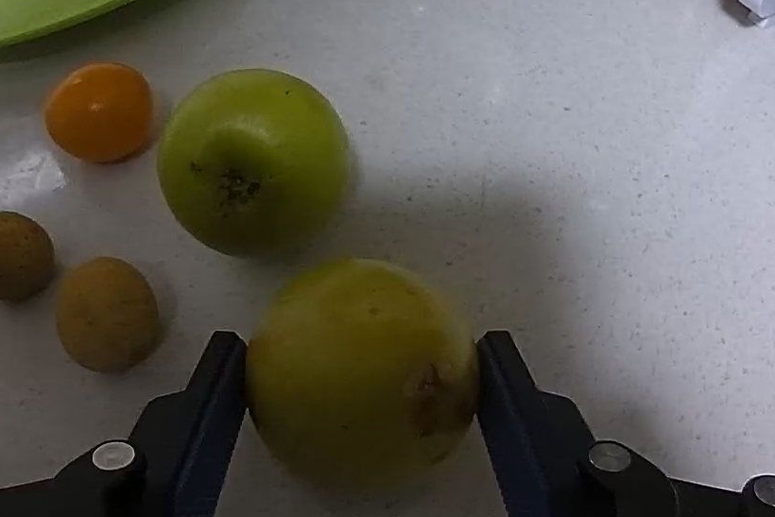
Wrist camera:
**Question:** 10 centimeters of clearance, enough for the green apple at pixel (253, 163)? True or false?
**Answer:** True.

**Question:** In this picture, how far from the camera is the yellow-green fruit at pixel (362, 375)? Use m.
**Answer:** I'd say 0.096 meters.

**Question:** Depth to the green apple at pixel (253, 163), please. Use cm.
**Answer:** Its depth is about 13.3 centimeters.

